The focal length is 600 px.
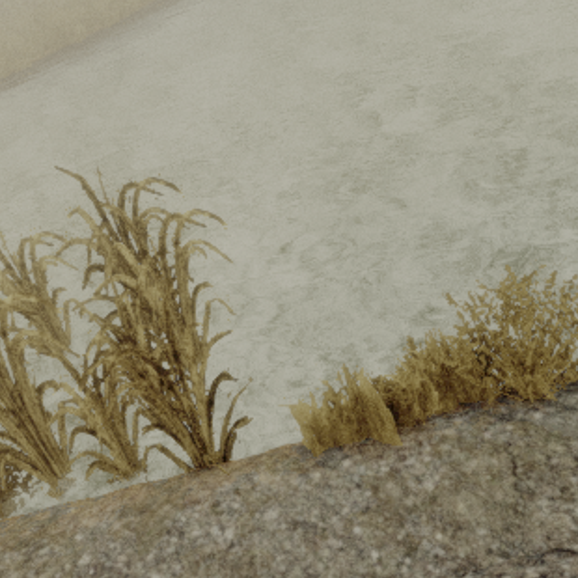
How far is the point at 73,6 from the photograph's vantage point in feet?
53.7

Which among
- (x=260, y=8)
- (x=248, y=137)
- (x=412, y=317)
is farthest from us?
(x=260, y=8)

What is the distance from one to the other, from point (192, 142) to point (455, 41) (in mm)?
4194

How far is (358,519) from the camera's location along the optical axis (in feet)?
9.17

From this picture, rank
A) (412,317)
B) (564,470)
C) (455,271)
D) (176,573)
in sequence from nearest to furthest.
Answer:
(176,573) → (564,470) → (412,317) → (455,271)

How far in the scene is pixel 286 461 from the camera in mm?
3273

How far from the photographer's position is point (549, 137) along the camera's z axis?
7037mm

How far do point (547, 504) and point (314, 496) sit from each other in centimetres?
105

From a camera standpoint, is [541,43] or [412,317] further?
[541,43]

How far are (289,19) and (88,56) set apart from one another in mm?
4638

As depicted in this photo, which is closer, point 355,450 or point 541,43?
point 355,450

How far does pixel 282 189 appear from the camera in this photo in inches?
288

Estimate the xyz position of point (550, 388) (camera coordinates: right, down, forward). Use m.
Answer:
(1.40, 0.57, 3.41)

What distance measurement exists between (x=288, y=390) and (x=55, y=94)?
33.1ft

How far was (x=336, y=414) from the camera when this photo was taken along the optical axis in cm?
333

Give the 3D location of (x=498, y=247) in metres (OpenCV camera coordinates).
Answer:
(1.81, -0.32, 5.66)

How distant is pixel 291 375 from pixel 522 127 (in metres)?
4.31

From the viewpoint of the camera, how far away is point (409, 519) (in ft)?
9.07

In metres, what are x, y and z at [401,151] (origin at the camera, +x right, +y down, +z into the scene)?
(1.25, -1.52, 7.43)

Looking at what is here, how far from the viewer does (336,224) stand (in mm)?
6470

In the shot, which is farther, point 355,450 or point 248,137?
point 248,137

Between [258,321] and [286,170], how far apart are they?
2.83 meters

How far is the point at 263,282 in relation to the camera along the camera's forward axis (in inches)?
232
